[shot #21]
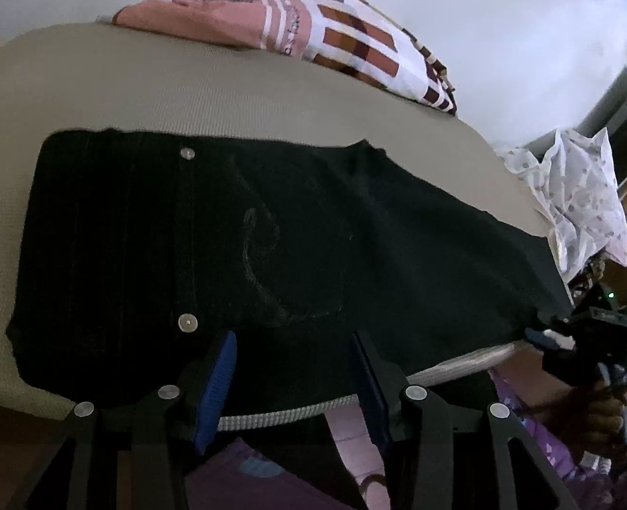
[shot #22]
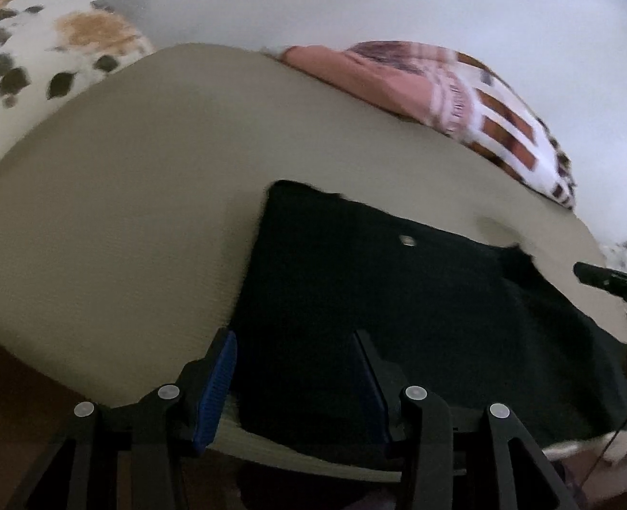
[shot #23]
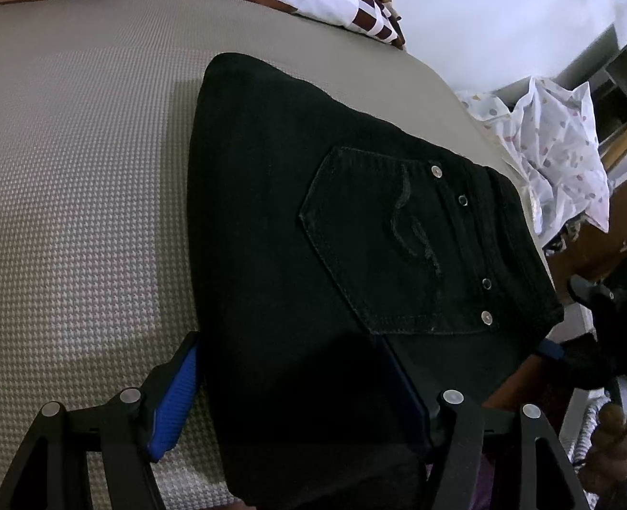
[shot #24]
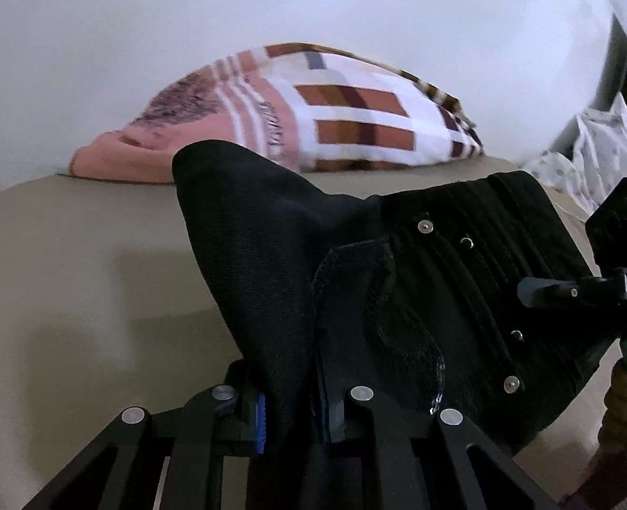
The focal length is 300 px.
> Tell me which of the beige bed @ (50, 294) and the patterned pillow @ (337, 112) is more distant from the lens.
The patterned pillow
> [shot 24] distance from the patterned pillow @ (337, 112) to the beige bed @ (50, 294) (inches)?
15.6 in
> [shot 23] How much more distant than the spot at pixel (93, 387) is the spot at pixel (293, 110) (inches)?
2.7 in
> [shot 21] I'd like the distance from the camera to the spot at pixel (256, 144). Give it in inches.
8.7 in
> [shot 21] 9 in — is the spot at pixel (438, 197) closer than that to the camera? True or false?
False
